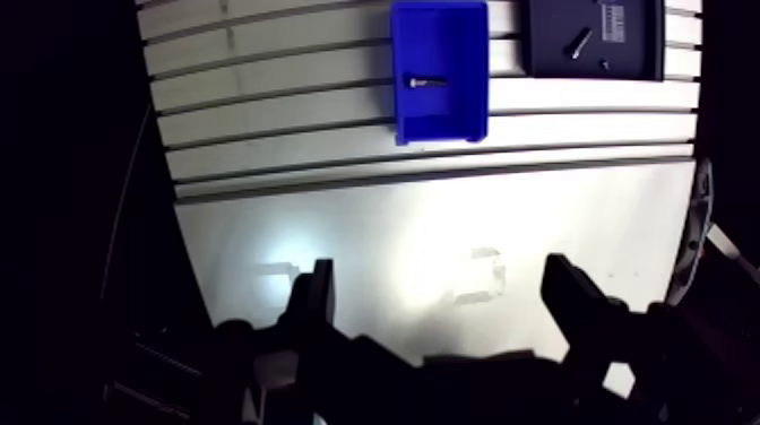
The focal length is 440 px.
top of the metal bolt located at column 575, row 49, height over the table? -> 1.8 centimetres
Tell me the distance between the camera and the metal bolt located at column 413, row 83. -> 49.8 centimetres
